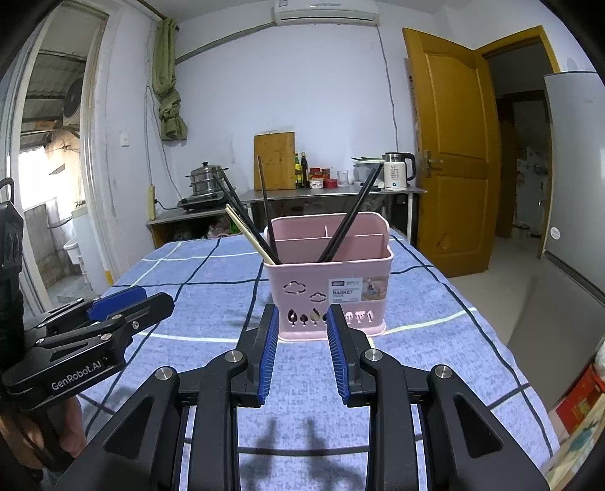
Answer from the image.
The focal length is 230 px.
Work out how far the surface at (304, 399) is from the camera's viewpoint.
about 203 millimeters
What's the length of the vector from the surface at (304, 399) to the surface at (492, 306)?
about 1684 millimeters
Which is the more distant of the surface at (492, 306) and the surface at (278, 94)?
the surface at (278, 94)
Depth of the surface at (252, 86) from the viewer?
about 1434 millimeters
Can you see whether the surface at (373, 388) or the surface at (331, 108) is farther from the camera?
the surface at (331, 108)
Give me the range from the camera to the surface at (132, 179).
about 1154 millimeters
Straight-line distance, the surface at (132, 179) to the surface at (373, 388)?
about 1638 millimeters
